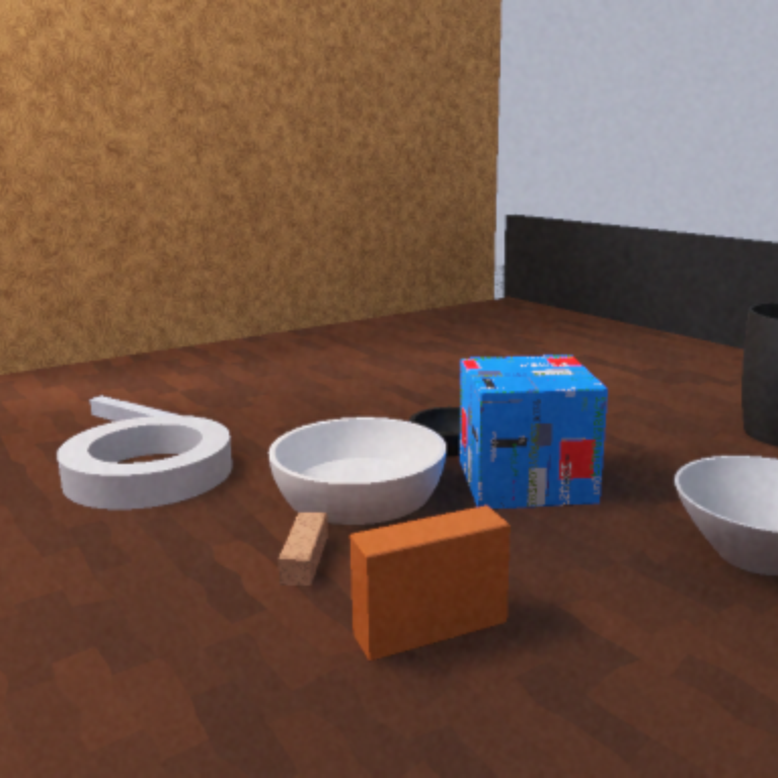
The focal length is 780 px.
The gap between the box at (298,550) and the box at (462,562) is 5cm.
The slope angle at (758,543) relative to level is 59°.
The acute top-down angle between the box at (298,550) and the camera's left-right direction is 85°.
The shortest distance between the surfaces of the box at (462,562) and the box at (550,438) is 10cm.
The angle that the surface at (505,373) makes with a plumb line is 90°.
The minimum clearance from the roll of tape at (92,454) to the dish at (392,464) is 4cm.
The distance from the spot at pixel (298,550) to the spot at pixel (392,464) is 15cm.
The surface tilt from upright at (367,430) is 12°.
